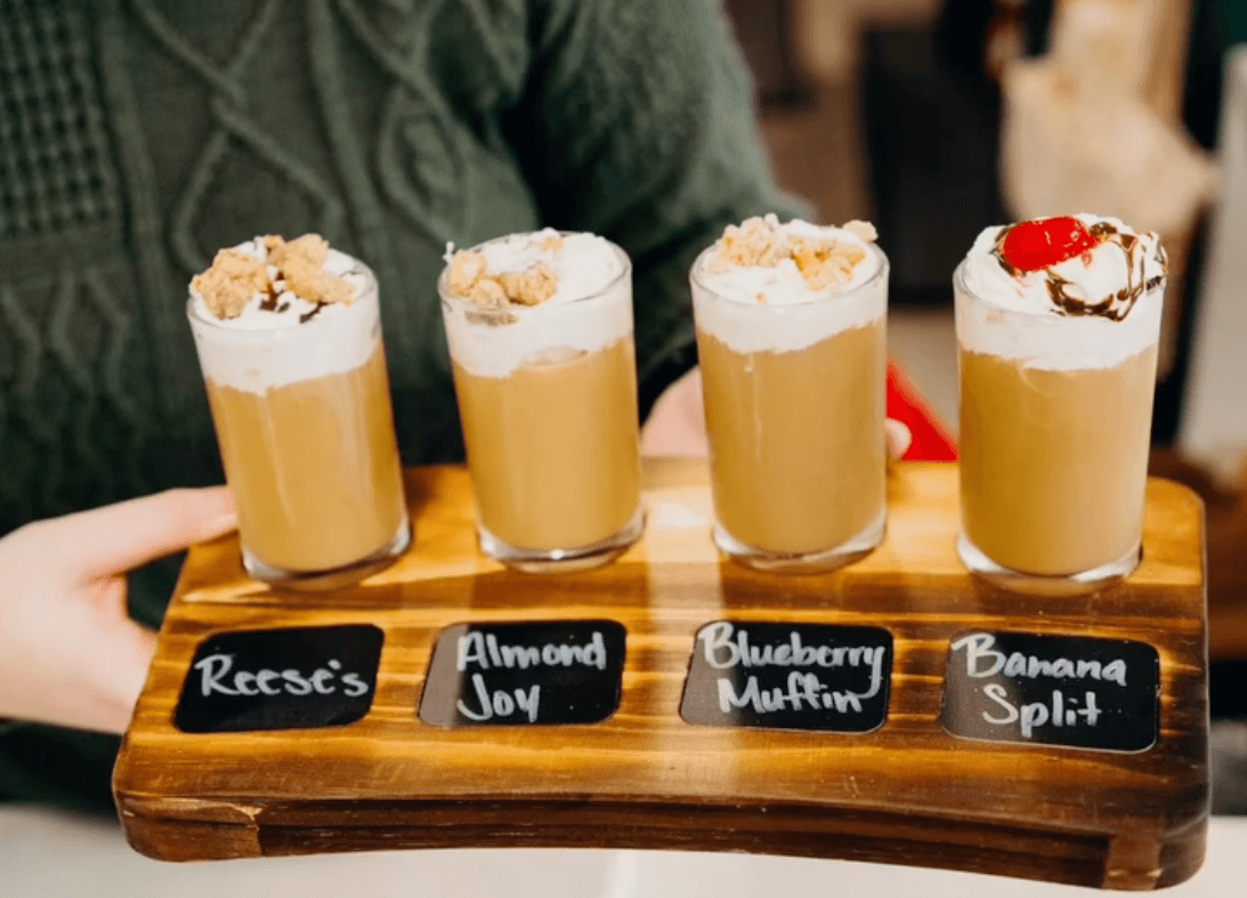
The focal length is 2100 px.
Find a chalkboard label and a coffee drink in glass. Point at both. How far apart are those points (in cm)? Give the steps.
Chalkboard label: pixel (790, 676), depth ≈ 57.0 cm
Coffee drink in glass: pixel (1055, 398), depth ≈ 55.8 cm
Difference across the image ≈ 10.2 cm
Depth difference = 57.0 − 55.8 = 1.2 cm
Straight-line distance = √(difference across the image² + depth difference²) = √(10.2² + 1.2²) = 10.3 cm
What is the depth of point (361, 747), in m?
0.565
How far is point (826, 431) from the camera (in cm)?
59.2
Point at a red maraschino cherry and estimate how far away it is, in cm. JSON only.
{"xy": [1045, 242], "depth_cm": 54.8}
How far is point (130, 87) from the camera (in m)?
0.650
